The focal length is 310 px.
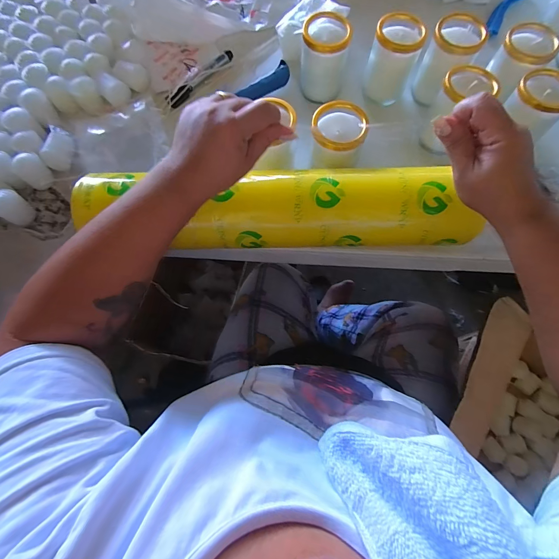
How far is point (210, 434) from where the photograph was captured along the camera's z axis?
0.774 ft

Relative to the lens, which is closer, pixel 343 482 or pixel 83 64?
pixel 343 482

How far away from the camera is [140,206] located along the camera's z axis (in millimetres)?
287

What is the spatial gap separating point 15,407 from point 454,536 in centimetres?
28.9

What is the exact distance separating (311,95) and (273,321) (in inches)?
14.99

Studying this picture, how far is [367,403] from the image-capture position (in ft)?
0.955

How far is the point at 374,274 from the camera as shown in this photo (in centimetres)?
112.2

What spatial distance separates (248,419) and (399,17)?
542 millimetres

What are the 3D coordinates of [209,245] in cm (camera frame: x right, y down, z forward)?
(-8.5, -4.2, 37.6)

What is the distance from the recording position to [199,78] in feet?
1.681

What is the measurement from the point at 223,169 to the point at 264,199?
2.82 inches

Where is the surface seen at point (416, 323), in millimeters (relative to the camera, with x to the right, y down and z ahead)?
(254, 81, 572)

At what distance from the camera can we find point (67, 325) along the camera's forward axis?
0.886ft

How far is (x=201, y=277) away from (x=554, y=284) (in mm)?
967

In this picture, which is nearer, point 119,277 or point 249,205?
point 119,277

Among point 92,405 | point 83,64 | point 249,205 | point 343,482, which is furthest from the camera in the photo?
point 83,64

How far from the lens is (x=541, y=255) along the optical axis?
10.75 inches

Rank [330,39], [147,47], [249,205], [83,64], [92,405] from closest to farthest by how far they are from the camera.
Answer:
[92,405] → [249,205] → [330,39] → [83,64] → [147,47]

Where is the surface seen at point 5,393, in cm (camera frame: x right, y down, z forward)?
(-20.3, 8.5, 22.9)

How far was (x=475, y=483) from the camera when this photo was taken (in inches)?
7.20

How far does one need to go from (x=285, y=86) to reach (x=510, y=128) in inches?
14.87

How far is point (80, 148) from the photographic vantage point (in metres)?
0.474

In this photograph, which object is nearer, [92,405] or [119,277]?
[92,405]
